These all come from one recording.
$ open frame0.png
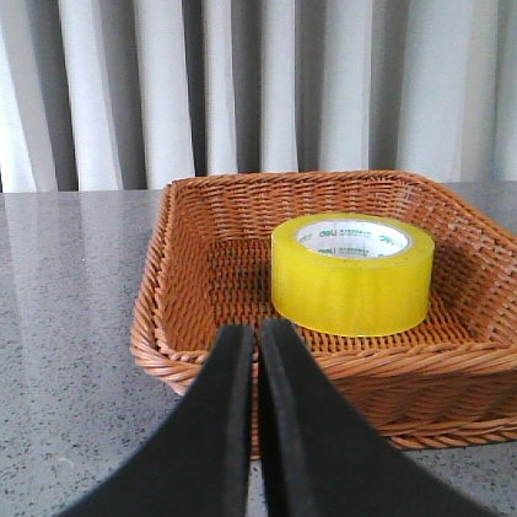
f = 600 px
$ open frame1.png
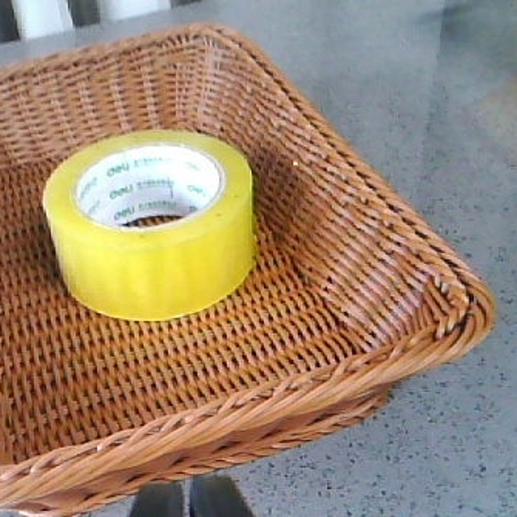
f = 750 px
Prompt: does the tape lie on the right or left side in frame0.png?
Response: right

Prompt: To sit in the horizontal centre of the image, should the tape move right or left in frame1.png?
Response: right

